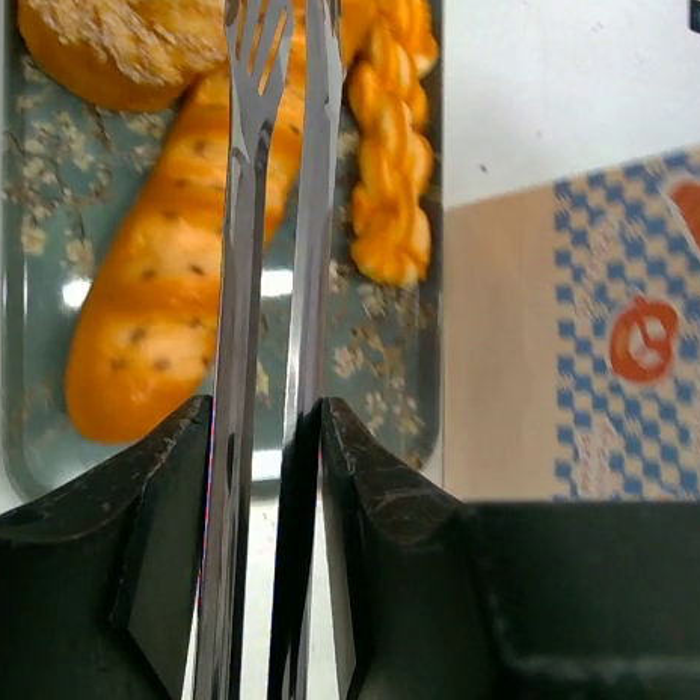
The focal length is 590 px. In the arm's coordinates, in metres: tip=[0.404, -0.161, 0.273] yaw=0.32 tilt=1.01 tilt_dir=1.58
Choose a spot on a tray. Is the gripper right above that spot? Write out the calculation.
Tray: at (79, 160)
Spot straight below the gripper: (266, 410)
Gap right in the picture ≈ -0.022 m
Gap up in the picture ≈ 0.140 m
Picture right, in the arm's axes = (cos(yaw), sin(yaw)) = (cos(0.32), sin(0.32)) = (0.949, 0.315)
Picture up, in the arm's axes = (-sin(yaw), cos(yaw)) = (-0.315, 0.949)
Move = gap right × picture right + gap up × picture up = -0.022 × (0.949, 0.315) + 0.140 × (-0.315, 0.949) = (-0.065, 0.126) m
Target = tip + move = (0.404, -0.161) + (-0.065, 0.126) = (0.339, -0.035) m
Length of the move = √((-0.065)² + 0.126²) = 0.142 m
Lined up (within 0.02 m)? 0.142 ≥ 0.02, so no
